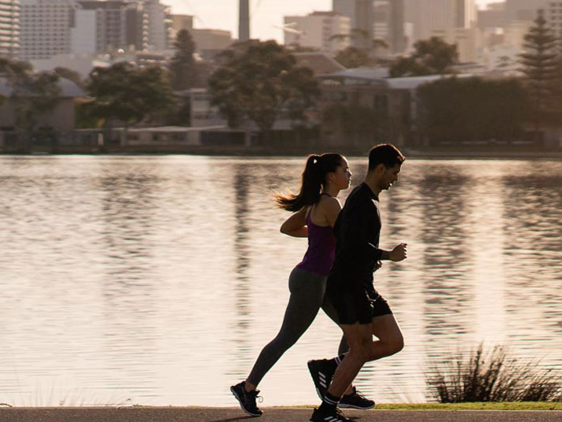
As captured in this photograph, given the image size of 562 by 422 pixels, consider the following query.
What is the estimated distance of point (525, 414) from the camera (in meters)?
11.4

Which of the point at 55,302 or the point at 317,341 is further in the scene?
the point at 55,302

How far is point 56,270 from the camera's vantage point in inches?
1401

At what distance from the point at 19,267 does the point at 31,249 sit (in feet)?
17.7

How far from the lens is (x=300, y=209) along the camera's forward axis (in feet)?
36.8

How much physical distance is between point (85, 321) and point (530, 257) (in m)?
17.0

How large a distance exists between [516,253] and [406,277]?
25.8ft

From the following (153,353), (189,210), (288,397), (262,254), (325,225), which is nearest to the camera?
(325,225)

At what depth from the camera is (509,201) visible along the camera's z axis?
66.8 metres

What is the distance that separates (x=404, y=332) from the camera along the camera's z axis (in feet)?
77.7

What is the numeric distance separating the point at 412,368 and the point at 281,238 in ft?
91.7

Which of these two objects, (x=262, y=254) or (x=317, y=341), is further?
(x=262, y=254)

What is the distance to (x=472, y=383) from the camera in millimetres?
14582

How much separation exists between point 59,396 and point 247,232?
31.6m

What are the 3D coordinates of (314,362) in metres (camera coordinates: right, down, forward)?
(0.25, 1.13, 11.61)

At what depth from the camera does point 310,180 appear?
11006 mm

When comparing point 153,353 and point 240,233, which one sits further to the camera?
point 240,233

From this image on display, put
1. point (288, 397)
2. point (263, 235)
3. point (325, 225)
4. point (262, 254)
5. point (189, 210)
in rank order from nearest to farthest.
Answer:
point (325, 225) → point (288, 397) → point (262, 254) → point (263, 235) → point (189, 210)

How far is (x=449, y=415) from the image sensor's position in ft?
37.6

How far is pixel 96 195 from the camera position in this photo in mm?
73046

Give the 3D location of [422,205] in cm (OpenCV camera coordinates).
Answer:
(590, -24, 6448)

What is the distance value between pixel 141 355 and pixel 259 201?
46.1 metres

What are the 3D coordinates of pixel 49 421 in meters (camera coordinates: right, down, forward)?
(-1.63, 1.49, 11.07)
